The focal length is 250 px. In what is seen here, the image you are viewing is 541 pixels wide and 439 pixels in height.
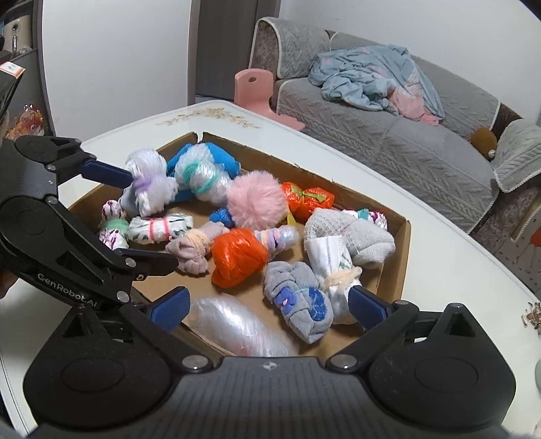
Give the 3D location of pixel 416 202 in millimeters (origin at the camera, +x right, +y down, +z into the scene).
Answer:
(261, -52, 387)

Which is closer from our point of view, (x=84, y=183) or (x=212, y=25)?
(x=84, y=183)

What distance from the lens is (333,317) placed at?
189 mm

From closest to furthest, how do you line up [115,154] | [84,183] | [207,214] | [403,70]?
[207,214]
[84,183]
[115,154]
[403,70]

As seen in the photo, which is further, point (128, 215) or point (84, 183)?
point (84, 183)

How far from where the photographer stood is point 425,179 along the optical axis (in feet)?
2.998

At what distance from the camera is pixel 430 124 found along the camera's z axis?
41.35 inches

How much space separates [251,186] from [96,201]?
183 millimetres

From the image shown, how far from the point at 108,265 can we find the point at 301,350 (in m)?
0.163

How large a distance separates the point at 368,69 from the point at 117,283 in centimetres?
140.8

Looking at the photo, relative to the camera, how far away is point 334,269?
21.0 centimetres

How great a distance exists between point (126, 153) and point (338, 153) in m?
0.401

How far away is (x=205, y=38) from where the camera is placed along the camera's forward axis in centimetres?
168.7

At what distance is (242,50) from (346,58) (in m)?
1.046

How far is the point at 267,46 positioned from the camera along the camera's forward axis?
42.21 inches

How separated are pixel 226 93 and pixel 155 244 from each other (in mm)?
2229

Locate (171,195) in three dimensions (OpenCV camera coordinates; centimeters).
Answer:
(-10.3, -3.9, 25.2)

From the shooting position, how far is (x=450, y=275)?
0.913ft

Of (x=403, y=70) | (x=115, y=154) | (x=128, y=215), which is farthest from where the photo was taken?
(x=403, y=70)

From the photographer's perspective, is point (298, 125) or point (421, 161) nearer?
point (421, 161)

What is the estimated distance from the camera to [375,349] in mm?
62

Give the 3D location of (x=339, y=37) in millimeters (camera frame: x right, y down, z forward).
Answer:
(478, -1305, 1277)

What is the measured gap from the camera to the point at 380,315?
9.4 centimetres
